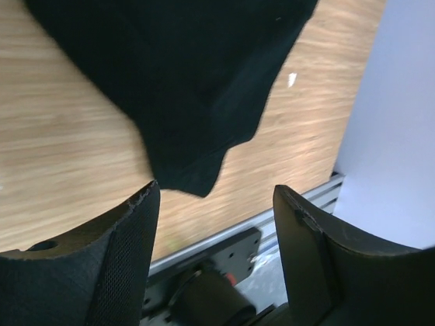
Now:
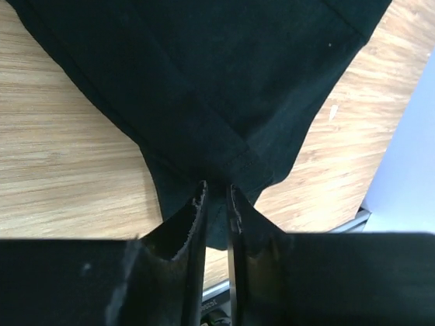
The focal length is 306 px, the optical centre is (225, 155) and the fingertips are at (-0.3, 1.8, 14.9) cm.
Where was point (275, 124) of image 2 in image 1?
[237, 89]
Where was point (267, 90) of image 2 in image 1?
[226, 60]
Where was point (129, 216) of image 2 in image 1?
[123, 171]
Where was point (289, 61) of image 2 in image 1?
[243, 34]
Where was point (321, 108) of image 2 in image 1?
[278, 75]
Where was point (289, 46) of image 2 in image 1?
[242, 22]
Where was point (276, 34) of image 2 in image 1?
[229, 11]
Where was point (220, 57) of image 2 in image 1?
[184, 32]
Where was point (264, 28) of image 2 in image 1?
[218, 6]
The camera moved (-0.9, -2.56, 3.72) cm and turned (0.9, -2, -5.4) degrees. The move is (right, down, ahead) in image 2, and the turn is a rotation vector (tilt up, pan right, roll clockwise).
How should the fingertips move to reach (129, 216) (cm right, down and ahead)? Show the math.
In image 1: (123, 171)
Lens distortion: small
Corrected for the turn = (123, 171) rotated by (-0.9, 2, 5.4) degrees = (133, 167)
Shift in y = 167 - 216 = -49 px
Pixels from centre = 167 - 155 = 12 px
Depth = (focal length * move down - pixels from centre * move ahead) / shift = (306 * (-2.56) - 12 * 3.72) / (-49) = (-783.36 - 44.64) / (-49) = -828 / (-49) = 16.9 cm
Right of the camera = (x - centre x) * depth / focal length = (129 - 225) * 16.9 / 306 = -5.3 cm
Down from the camera = (y - centre y) * depth / focal length = (216 - 155) * 16.9 / 306 = 3.4 cm
From the fingertips = (right, down, depth) - fingertips = (-5.3, 3.4, 16.9) - (-0.3, 1.8, 14.9) = (-5.0, 1.6, 2.0) cm
Would the fingertips close on that exact spot? no
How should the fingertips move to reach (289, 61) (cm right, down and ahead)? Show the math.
In image 1: (243, 34)
Lens distortion: small
Corrected for the turn = (243, 34) rotated by (-0.9, 2, 5.4) degrees = (265, 42)
Shift in x = 265 - 289 = -24 px
Pixels from centre = 265 - 225 = 40 px
Depth = (focal length * move right - pixels from centre * move ahead) / shift = (306 * (-0.9) - 40 * 3.72) / (-24) = (-275.4 - 148.8) / (-24) = -424.2 / (-24) = 17.7 cm
Right of the camera = (x - centre x) * depth / focal length = (289 - 225) * 17.7 / 306 = 3.7 cm
Down from the camera = (y - centre y) * depth / focal length = (61 - 155) * 17.7 / 306 = -5.4 cm
From the fingertips = (right, down, depth) - fingertips = (3.7, -5.4, 17.7) - (-0.3, 1.8, 14.9) = (4.0, -7.2, 2.8) cm
Would the fingertips close on that exact spot? no
